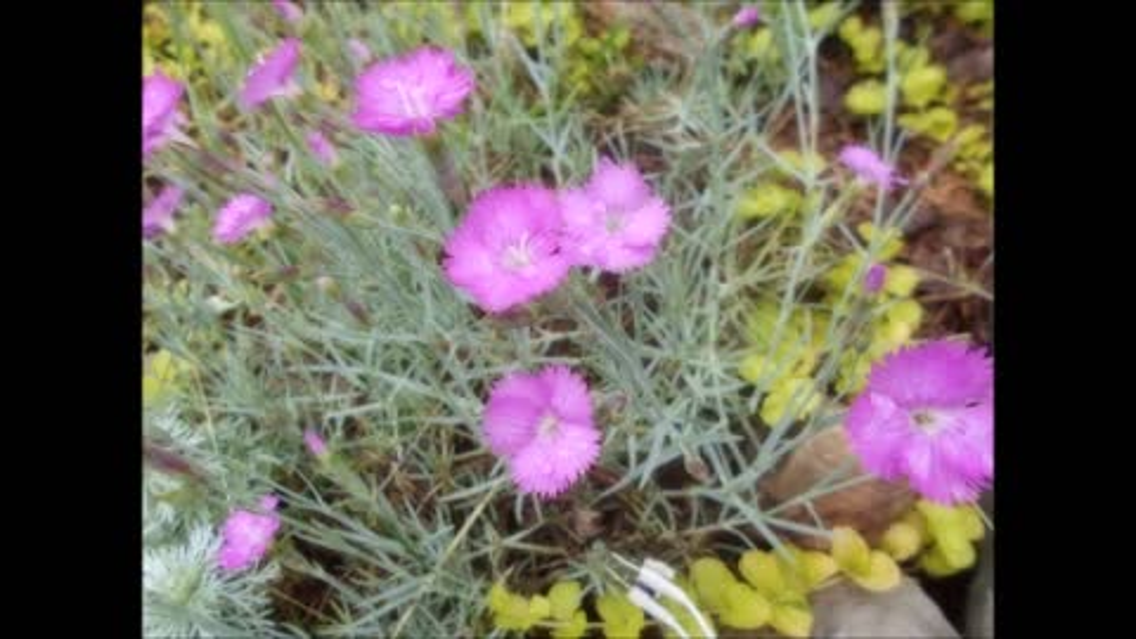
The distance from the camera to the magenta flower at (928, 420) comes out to 0.396 m.
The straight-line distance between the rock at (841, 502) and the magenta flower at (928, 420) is 0.131 m.
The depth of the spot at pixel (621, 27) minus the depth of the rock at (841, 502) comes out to 0.139 m.
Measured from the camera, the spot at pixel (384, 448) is 0.525 m away.
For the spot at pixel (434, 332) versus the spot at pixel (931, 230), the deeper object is the spot at pixel (931, 230).
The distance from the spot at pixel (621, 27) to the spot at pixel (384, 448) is 0.217 m.
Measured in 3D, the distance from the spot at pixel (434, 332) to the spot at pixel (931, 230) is 0.210 m.
